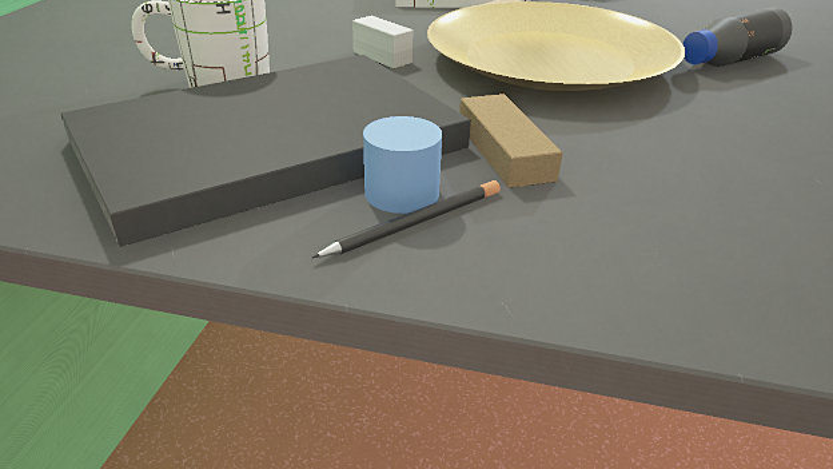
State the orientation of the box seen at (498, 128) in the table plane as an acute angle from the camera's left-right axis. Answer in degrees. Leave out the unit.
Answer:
74
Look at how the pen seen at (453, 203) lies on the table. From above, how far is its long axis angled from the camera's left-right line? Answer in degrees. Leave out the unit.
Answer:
37
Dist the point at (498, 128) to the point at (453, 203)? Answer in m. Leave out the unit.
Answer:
0.09
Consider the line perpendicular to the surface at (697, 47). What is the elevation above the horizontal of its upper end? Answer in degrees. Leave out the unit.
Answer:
0
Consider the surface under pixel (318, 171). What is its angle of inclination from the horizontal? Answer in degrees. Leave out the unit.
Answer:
90
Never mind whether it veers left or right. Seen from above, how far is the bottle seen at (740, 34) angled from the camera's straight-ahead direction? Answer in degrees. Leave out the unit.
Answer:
58
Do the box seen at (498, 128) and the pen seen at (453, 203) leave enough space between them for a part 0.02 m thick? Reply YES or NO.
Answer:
NO.
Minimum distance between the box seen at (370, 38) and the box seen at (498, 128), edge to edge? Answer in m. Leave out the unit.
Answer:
0.14
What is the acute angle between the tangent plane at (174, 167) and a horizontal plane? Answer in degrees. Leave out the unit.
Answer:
0
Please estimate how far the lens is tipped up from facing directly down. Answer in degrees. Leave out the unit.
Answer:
56
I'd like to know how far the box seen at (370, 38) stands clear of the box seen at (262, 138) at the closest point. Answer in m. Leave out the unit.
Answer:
0.04
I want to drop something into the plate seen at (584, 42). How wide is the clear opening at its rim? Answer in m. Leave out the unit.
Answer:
0.24
